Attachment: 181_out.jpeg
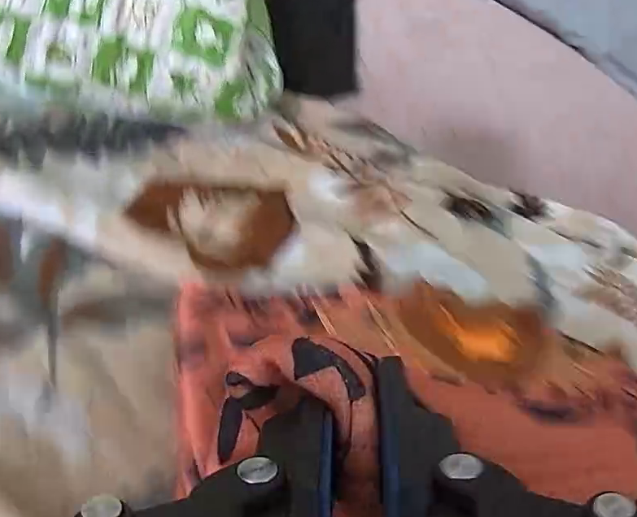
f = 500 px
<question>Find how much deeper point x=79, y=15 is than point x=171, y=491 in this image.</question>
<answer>around 4.4cm</answer>
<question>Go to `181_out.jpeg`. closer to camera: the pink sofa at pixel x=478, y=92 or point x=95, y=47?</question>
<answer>point x=95, y=47</answer>
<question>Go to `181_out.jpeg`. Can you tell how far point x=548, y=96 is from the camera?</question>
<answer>around 55.4cm</answer>
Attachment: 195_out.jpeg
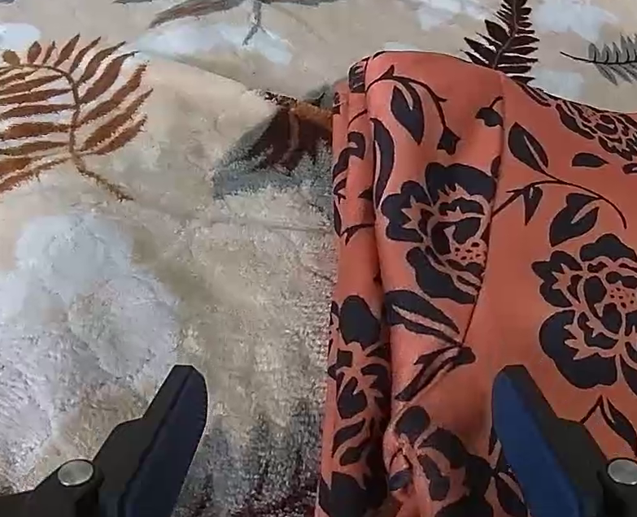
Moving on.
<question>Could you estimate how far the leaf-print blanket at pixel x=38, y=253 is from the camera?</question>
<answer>around 18.2cm</answer>
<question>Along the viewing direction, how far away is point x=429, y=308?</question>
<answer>around 15.0cm</answer>
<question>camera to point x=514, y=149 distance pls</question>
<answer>around 19.9cm</answer>
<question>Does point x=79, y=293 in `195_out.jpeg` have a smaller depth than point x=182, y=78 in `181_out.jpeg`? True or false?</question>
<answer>true</answer>
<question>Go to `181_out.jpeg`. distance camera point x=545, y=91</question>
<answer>around 55.1cm</answer>
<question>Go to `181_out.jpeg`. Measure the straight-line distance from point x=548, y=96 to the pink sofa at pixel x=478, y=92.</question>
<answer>around 11.0cm</answer>
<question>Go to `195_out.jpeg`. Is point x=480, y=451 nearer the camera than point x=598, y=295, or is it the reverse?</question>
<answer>point x=480, y=451</answer>
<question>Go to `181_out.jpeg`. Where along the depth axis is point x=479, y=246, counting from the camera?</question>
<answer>around 50.0cm</answer>
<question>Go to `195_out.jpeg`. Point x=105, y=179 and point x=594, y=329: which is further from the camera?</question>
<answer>point x=105, y=179</answer>
